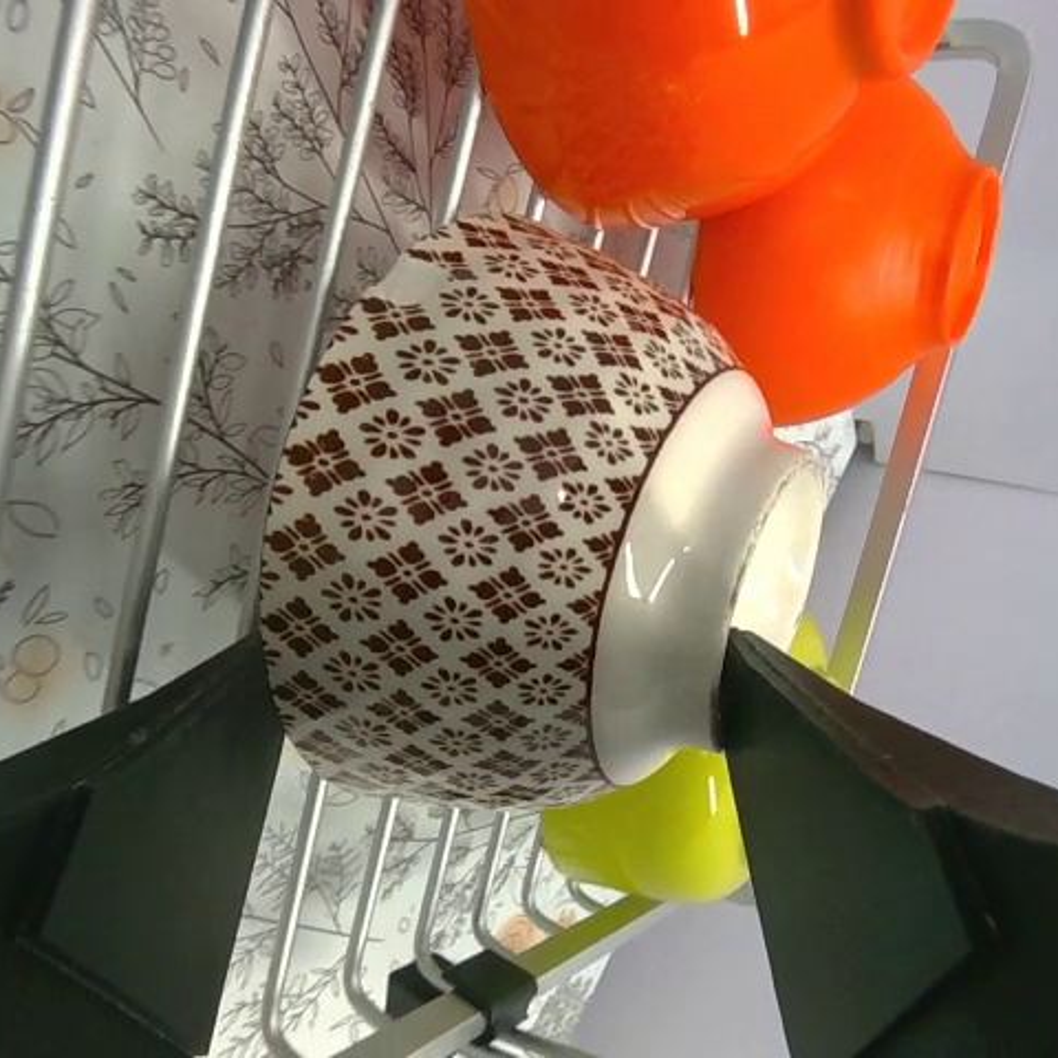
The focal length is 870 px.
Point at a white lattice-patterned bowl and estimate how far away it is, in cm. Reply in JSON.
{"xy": [541, 494], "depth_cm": 11.8}
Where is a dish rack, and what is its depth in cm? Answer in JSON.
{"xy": [444, 1026], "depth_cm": 18.6}
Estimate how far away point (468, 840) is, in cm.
30.0
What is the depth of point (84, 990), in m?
0.078
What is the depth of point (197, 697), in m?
0.108
